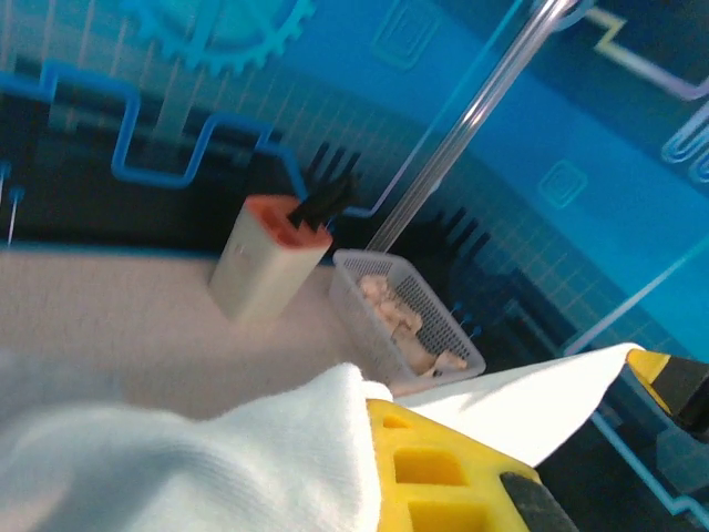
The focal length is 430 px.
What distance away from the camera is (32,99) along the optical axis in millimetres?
548

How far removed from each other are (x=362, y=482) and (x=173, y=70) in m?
0.682

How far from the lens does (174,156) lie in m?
0.705

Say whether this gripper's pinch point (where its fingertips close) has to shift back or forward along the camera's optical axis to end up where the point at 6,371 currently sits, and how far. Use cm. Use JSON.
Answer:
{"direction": "forward", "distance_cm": 42.9}

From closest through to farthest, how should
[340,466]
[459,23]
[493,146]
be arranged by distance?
[340,466]
[459,23]
[493,146]

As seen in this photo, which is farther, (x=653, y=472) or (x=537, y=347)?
(x=537, y=347)

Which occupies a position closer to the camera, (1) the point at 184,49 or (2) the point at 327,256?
(1) the point at 184,49

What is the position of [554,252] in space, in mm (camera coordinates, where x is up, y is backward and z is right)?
(26, -846, 394)

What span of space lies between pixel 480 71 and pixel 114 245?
79.8 centimetres

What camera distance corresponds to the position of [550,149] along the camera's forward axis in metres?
0.856

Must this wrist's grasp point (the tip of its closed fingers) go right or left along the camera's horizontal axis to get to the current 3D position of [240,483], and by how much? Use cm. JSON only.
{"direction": "left", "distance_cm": 1.7}

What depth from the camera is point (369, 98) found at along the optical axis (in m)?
0.816

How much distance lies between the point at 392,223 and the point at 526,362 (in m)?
0.467

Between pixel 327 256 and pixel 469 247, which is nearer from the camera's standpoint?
pixel 469 247

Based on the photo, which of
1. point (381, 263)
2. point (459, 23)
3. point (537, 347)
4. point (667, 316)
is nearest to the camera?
point (667, 316)

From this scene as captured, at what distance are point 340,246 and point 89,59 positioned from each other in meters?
0.677

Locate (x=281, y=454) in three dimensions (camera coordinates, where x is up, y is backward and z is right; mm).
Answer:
(-29, -66, -11)

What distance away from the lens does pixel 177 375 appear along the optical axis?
642 millimetres

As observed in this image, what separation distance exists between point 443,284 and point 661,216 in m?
0.458

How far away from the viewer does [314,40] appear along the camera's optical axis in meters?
0.683

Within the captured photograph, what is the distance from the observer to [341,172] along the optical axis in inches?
36.41

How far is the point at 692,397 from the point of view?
0.400 m

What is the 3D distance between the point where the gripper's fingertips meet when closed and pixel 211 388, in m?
0.623

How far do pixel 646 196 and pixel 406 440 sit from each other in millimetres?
838

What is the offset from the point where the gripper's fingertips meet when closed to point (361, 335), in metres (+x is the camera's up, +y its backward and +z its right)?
(-0.111, -0.806, 0.014)

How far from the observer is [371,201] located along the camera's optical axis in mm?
1040

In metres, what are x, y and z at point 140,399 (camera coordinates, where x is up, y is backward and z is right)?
(-0.183, -0.585, -0.293)
